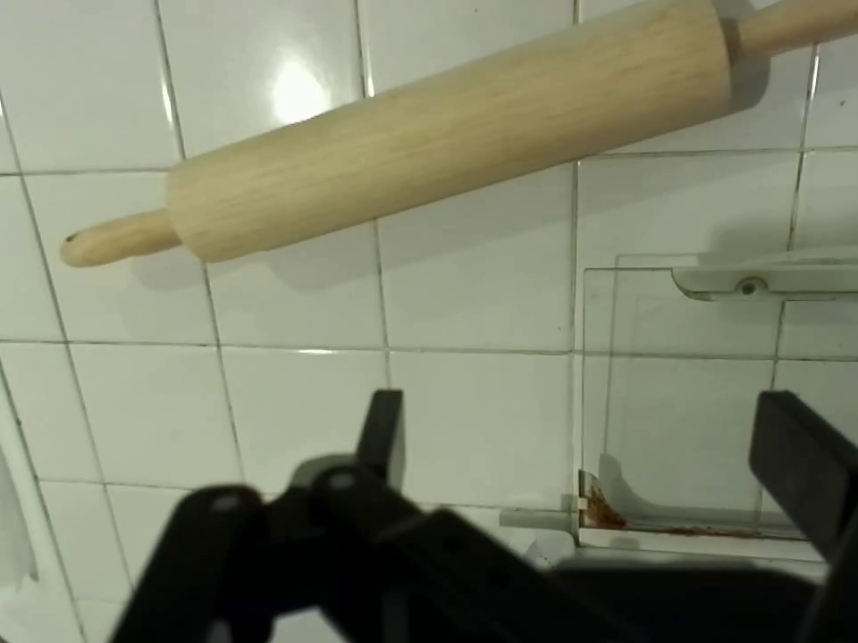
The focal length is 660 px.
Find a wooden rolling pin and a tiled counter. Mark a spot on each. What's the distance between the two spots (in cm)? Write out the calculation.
Wooden rolling pin: at (458, 134), depth ~ 29.3 cm
Tiled counter: at (305, 430), depth ~ 42.9 cm
Difference across the image ~ 18.4 cm
Depth difference = 42.9 - 29.3 = 13.6 cm
Straight-line distance = sqrt(difference across the image**2 + depth difference**2) = sqrt(18.4**2 + 13.6**2) = 22.9 cm
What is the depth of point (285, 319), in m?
0.402
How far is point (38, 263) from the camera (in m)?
0.414
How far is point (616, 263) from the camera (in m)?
0.358
